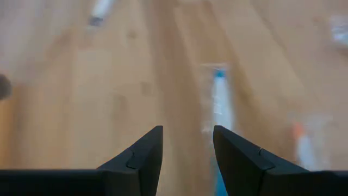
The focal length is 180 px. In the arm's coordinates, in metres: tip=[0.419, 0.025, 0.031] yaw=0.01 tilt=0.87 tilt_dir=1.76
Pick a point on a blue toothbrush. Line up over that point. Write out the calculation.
Blue toothbrush: pixel (218, 103)
Going straight down, the gripper lands at: (197, 145)
Gap right in the image ≈ 0.020 m
Gap up in the image ≈ 0.036 m
Image right, in the arm's axes = (cos(yaw), sin(yaw)) = (cos(0.01), sin(0.01)) = (1.000, 0.010)
Image up, in the arm's axes = (-sin(yaw), cos(yaw)) = (-0.010, 1.000)
Move = gap right × image right + gap up × image up = 0.020 × (1.000, 0.010) + 0.036 × (-0.010, 1.000) = (0.020, 0.036) m
Goal = tip + move = (0.419, 0.025) + (0.020, 0.036) = (0.439, 0.061) m
Length of the move = √(0.020² + 0.036²) = 0.041 m
Lined up to begin with (within 0.02 m)? 0.041 ≥ 0.02, so no
